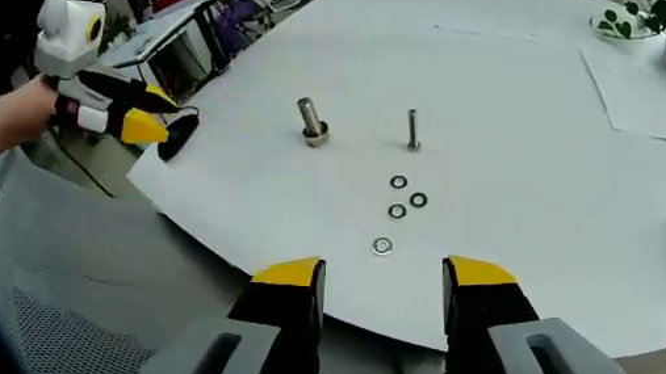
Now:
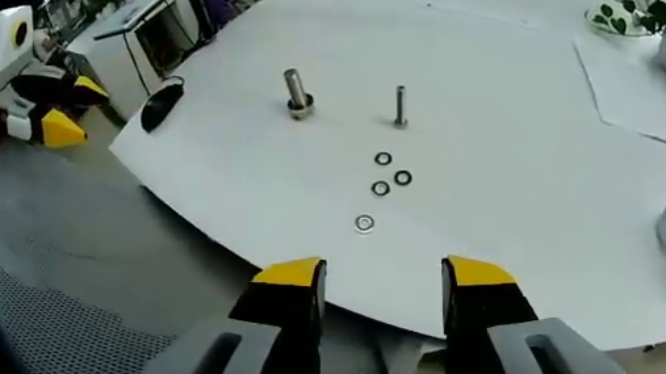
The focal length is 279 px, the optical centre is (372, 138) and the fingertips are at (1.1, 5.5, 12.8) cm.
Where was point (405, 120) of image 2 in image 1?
[418, 143]
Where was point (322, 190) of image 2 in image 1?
[339, 215]
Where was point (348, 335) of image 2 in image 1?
[367, 353]
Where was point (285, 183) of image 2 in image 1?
[302, 209]
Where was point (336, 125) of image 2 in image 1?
[351, 150]
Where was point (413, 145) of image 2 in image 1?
[427, 166]
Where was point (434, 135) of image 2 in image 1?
[446, 155]
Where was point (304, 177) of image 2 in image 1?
[320, 203]
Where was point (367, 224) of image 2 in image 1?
[385, 247]
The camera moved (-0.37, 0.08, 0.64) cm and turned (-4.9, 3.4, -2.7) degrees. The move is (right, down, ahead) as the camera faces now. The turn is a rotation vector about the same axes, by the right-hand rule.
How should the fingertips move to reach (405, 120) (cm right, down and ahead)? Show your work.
Match in image 1: (418, 143)
Lens distortion: small
Corrected for the turn = (418, 143) rotated by (4.9, -3.4, 2.7) degrees = (401, 121)
Parallax in x = 401 - 405 = -4 px, too small to triangulate
Depth by eye ~ 34.1 cm
Right of the camera = (x - centre x) * depth / focal length = (405 - 372) * 34.1 / 279 = 4.0 cm
Down from the camera = (y - centre y) * depth / focal length = (120 - 138) * 34.1 / 279 = -2.2 cm
Offset = (right, down, depth) - fingertips = (4.0, -2.2, 34.1) - (1.1, 5.5, 12.8) = (2.9, -7.7, 21.3) cm
Between the fingers? no
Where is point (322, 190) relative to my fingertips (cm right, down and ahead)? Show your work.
Match in image 1: (339, 215)
Lens distortion: small
Corrected for the turn = (339, 215) rotated by (4.9, -3.4, 2.7) degrees = (320, 188)
Parallax in x = 320 - 322 = -2 px, too small to triangulate
Depth by eye ~ 29.1 cm
Right of the camera ~ -5.4 cm
Down from the camera ~ 5.7 cm
Offset = (right, down, depth) - fingertips = (-5.4, 5.7, 29.1) - (1.1, 5.5, 12.8) = (-6.5, 0.2, 16.3) cm
Between the fingers? no
